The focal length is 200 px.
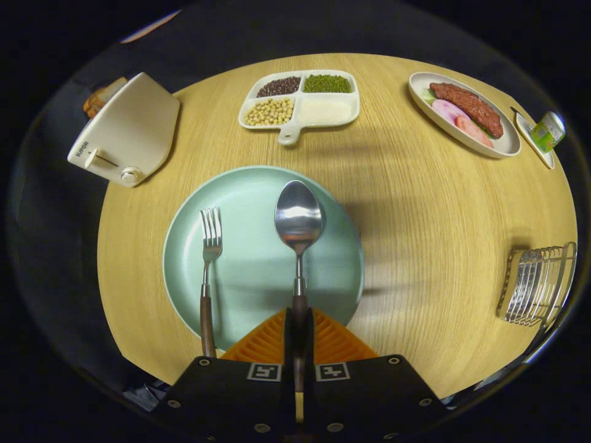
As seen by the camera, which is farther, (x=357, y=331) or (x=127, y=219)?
(x=127, y=219)

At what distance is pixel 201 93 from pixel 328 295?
50.4cm

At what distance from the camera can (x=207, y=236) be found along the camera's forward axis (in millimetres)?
213

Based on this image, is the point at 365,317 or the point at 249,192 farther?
the point at 249,192

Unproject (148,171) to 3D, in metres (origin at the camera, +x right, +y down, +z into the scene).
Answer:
(-0.239, -0.095, 0.255)

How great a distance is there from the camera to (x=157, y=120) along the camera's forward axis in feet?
0.759

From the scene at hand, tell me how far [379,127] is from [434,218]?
148mm

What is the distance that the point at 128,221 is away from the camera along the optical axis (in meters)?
0.273

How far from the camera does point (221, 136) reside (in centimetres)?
26.7

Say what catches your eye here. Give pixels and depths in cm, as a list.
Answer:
- green plate (245, 197): 21.6 cm

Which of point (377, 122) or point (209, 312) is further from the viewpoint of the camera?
point (377, 122)

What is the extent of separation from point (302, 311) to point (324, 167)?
0.557 feet

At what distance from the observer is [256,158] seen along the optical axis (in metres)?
0.241

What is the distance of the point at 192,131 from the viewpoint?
28.7 cm

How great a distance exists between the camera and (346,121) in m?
0.208

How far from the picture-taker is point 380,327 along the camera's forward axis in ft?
0.539

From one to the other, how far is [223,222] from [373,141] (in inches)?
8.14

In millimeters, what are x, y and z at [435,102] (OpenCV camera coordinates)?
(201, -204, 187)
